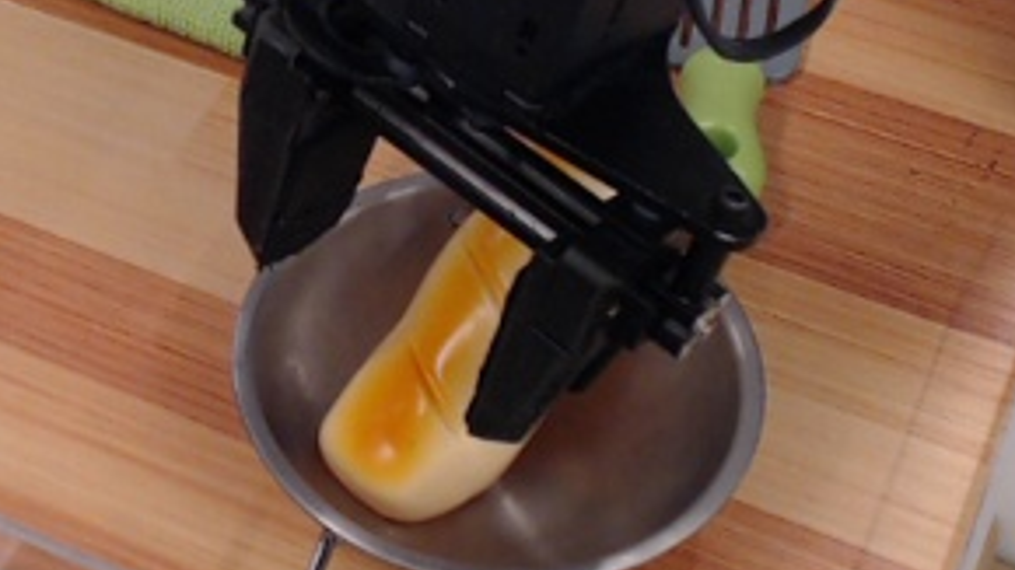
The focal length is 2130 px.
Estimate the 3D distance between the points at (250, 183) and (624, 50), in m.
0.07
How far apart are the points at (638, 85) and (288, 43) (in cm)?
6.0
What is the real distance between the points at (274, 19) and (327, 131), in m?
0.03
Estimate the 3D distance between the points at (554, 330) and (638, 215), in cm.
2.3
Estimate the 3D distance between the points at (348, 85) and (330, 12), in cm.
1.4
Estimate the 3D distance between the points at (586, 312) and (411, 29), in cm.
5.4
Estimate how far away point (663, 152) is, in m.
0.34
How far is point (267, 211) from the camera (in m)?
0.39
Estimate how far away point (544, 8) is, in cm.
32.6
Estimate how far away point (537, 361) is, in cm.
35.3
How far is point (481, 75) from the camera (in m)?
0.34
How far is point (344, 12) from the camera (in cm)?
36.7
